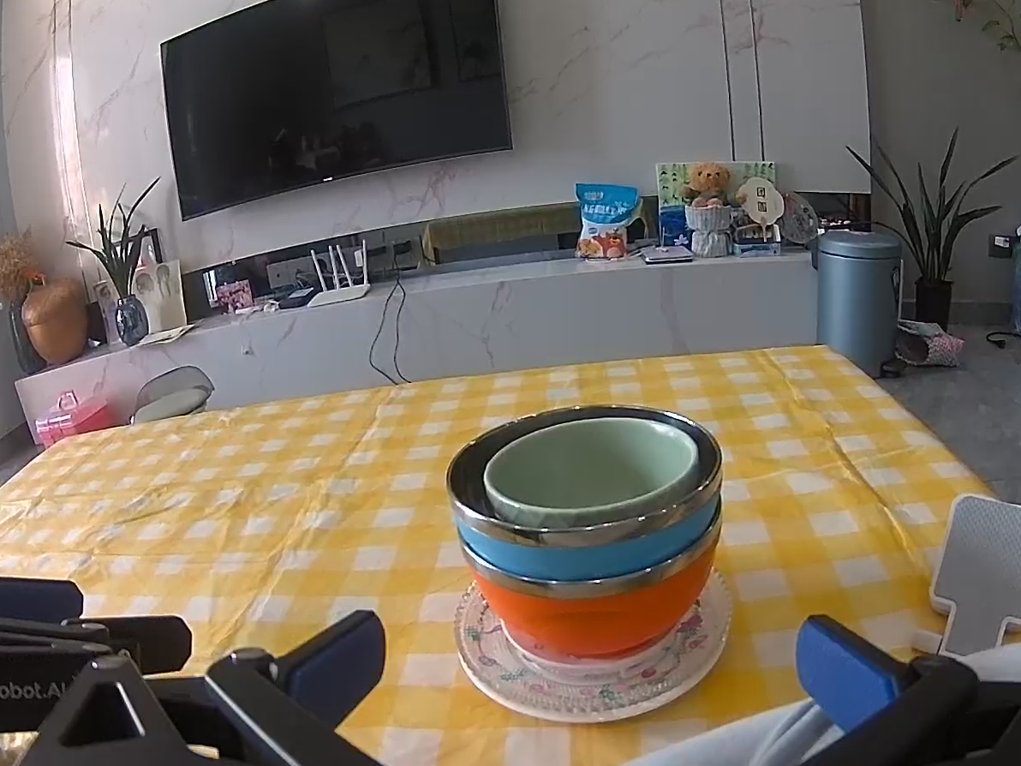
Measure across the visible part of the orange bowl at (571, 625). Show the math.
Actual size: about 9.2 cm
Edges: (496, 614), (698, 595)
Apparent size = sqrt((698 - 496)^2 + (614 - 595)^2) = 203 px
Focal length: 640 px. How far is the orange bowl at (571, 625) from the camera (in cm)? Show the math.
Distance = focal length * actual size / apparent size = 640 * 9.2 / 203 = 29.0 cm
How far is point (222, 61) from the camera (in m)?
1.558
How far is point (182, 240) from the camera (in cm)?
191.9
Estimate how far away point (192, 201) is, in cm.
177.6
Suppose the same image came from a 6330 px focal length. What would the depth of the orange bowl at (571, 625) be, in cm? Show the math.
Distance = focal length * actual size / apparent size = 6330 * 9.2 / 203 = 286.9 cm
